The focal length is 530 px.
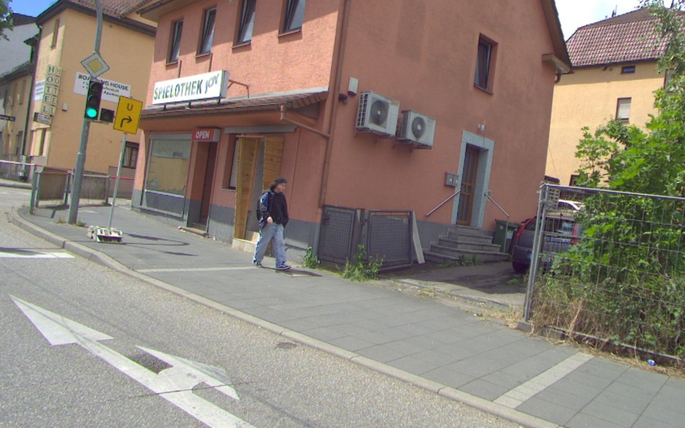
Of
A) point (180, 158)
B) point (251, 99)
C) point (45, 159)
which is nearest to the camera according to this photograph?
point (251, 99)

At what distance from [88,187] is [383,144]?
11.4 metres

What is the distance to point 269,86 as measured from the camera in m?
12.5

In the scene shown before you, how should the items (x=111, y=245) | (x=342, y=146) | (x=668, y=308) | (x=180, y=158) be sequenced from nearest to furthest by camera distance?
(x=668, y=308) < (x=111, y=245) < (x=342, y=146) < (x=180, y=158)

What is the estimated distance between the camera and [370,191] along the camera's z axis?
11.6m

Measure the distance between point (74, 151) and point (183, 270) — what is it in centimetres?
2182

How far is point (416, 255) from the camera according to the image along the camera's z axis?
12644 millimetres

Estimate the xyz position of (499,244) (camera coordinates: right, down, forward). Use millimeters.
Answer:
(4375, 828, 14329)

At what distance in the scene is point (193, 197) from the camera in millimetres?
15039

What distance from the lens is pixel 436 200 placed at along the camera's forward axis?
13.0 m

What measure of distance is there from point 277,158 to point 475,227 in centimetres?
589

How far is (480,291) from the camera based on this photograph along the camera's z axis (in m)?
9.57

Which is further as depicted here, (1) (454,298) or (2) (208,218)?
(2) (208,218)

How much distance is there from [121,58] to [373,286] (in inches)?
959

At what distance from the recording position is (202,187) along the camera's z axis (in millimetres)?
15118

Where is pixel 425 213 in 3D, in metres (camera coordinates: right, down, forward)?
(2.03, 0.00, 12.78)

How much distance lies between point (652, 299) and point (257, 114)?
26.8 feet

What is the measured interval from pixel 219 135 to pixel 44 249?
5270 mm

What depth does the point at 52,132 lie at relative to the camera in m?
27.1

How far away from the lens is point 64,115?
27.3 metres

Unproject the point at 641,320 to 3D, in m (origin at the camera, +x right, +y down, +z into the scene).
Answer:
(3.61, 1.25, 6.06)

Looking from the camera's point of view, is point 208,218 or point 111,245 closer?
point 111,245

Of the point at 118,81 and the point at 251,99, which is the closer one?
the point at 251,99
